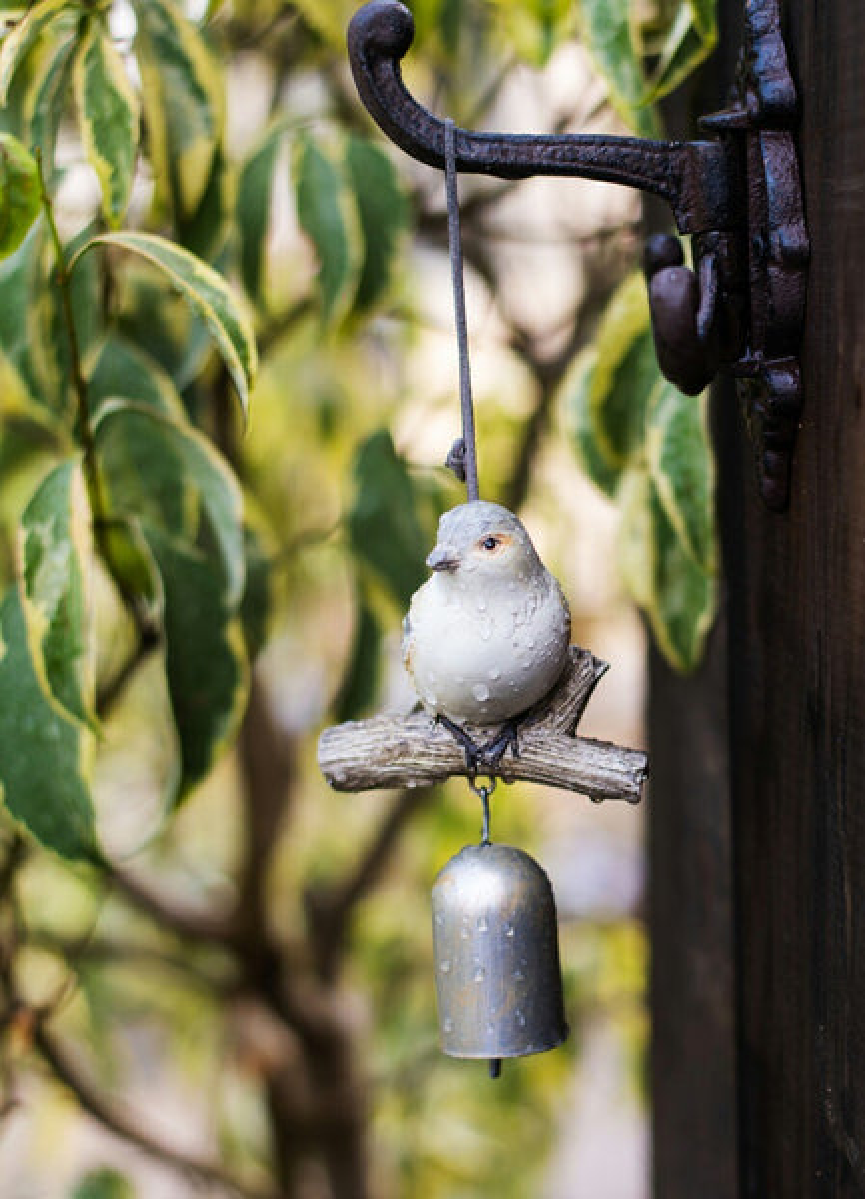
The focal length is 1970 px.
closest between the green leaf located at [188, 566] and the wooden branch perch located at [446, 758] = the wooden branch perch
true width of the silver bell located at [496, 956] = 4 cm
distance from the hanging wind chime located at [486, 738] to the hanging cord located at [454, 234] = 14 cm
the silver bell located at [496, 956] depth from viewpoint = 58 cm
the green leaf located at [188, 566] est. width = 5 cm
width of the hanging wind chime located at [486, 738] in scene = 9 cm
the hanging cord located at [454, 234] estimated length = 11 cm
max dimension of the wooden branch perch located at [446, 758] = 9 cm
